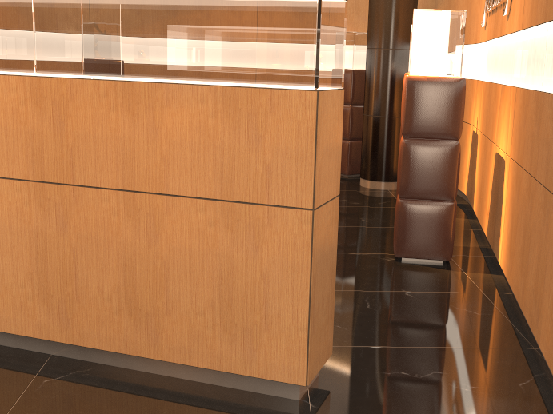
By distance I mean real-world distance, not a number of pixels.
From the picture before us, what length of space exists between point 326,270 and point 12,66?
1815 mm

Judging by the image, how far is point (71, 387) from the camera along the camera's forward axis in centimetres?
345

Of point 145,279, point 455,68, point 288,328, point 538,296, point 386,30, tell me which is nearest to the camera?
point 288,328

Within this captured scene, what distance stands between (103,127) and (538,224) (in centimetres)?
242

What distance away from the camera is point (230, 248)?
10.7 feet

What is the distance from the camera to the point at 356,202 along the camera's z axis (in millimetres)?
8151

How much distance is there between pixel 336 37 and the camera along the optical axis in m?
3.17

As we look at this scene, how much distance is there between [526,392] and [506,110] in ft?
8.85

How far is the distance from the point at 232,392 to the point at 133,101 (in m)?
1.45

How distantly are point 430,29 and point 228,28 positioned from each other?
273 cm

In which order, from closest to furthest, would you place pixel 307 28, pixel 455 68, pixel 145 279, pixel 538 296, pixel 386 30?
pixel 307 28 → pixel 145 279 → pixel 538 296 → pixel 455 68 → pixel 386 30

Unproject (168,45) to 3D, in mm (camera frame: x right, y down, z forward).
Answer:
(-482, -725, 3202)

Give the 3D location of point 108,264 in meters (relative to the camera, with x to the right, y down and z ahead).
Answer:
(-0.82, 0.28, 3.52)

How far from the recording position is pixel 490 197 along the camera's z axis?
6133 mm

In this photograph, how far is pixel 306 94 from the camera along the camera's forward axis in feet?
9.87

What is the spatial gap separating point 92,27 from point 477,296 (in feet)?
10.2

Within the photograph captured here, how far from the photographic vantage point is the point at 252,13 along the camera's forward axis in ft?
9.96

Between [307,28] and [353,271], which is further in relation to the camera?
[353,271]

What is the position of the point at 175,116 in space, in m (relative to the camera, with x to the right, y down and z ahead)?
(-0.46, -0.41, 3.25)

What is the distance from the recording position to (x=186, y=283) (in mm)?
3386

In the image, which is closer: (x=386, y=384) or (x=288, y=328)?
(x=288, y=328)

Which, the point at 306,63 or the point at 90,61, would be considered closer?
the point at 306,63

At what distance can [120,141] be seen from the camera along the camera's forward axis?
11.1 ft
